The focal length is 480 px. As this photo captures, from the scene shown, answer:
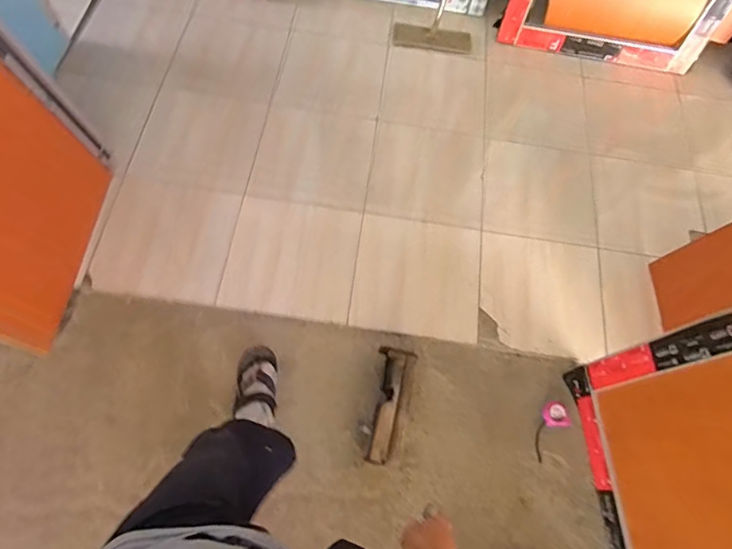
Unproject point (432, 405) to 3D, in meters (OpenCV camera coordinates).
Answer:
(0.187, 0.368, 1.364)

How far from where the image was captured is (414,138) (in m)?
1.708

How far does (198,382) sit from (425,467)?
66.1cm

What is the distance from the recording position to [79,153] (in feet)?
4.506

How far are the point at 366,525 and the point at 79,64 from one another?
1680mm

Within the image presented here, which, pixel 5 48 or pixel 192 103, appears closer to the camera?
pixel 5 48

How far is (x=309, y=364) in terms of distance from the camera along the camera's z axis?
1.381 meters

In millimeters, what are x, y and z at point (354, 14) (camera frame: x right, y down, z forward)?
(-44, -1001, 1868)

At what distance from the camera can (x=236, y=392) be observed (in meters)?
1.290

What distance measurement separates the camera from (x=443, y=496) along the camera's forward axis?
1298 mm

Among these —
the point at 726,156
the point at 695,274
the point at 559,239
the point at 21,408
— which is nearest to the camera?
the point at 21,408

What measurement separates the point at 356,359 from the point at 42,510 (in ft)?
2.802

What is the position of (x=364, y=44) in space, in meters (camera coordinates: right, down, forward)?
(-0.008, -0.870, 1.837)

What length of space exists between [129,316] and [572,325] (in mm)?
1294

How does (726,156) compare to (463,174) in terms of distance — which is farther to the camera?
(726,156)

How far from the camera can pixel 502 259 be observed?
5.139 feet

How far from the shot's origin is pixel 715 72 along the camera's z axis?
6.321 ft

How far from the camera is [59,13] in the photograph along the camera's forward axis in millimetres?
1584

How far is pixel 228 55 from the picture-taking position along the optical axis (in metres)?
1.725

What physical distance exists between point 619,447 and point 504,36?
4.900 feet

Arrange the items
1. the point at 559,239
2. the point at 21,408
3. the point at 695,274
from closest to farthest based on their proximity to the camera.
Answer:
1. the point at 21,408
2. the point at 695,274
3. the point at 559,239

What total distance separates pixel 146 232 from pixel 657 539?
1.575 m
